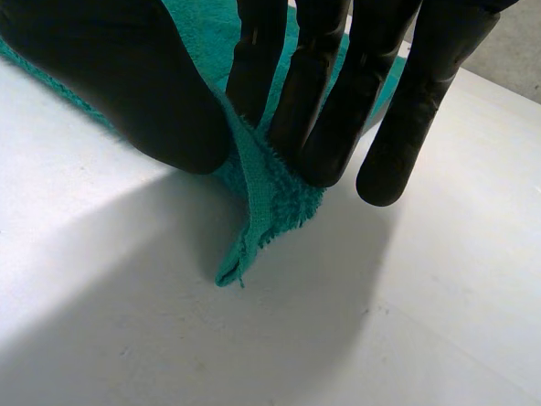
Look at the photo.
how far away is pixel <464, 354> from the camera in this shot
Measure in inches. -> 4.7 in.
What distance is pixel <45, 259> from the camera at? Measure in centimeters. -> 10.0 cm, roughly.
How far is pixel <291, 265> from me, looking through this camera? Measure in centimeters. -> Roughly 12.5 cm.
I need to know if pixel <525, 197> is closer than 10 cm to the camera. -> No.
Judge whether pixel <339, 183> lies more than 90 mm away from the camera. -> Yes.
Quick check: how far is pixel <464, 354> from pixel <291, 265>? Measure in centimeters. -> I'd say 6.4 cm.
